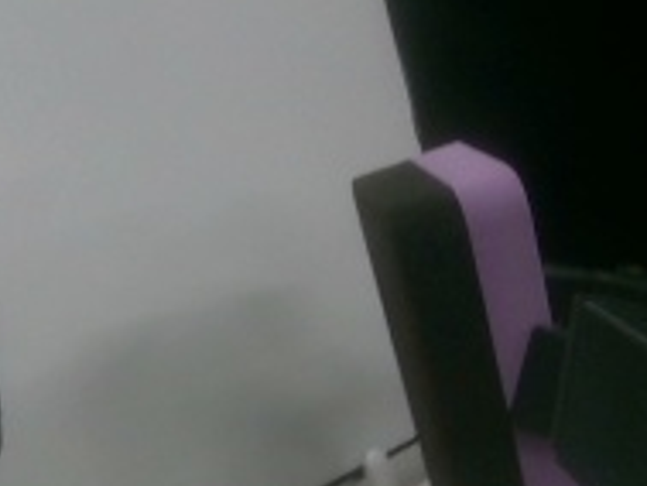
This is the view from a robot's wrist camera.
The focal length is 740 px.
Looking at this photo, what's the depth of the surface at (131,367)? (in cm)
21.5
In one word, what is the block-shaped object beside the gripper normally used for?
Erasing
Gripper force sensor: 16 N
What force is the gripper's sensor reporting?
The gripper's sensor reports a force of 16 N.
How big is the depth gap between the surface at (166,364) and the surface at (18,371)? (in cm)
4.0
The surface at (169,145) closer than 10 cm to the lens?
No
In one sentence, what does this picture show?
A block-shaped eraser with a dark layer and a purple layer stands out against a plain pale grey surface, with dark gripper parts at the right.
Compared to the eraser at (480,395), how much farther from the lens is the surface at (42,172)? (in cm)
4.6
